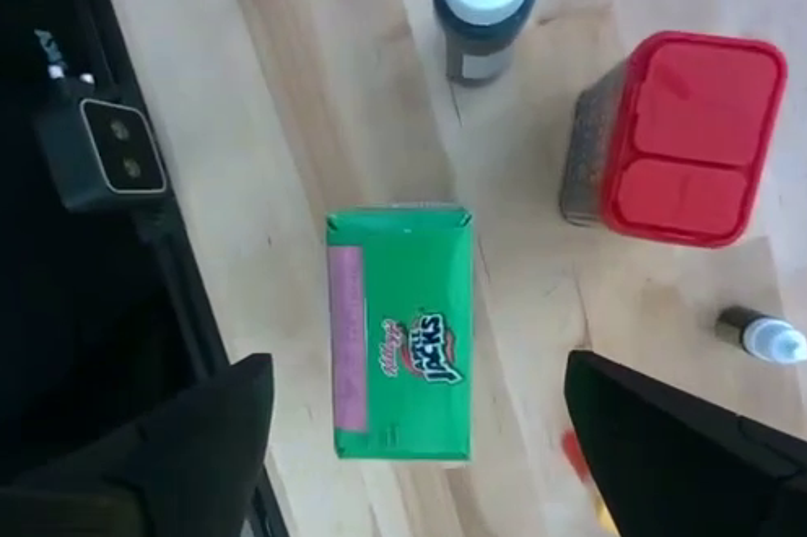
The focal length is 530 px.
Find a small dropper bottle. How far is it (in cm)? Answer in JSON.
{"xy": [763, 336], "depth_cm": 22.0}
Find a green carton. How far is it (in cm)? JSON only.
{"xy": [401, 331], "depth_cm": 14.7}
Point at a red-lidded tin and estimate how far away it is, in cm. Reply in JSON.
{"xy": [674, 137], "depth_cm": 16.7}
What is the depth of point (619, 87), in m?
0.179
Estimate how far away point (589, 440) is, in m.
0.096
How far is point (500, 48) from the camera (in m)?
0.190
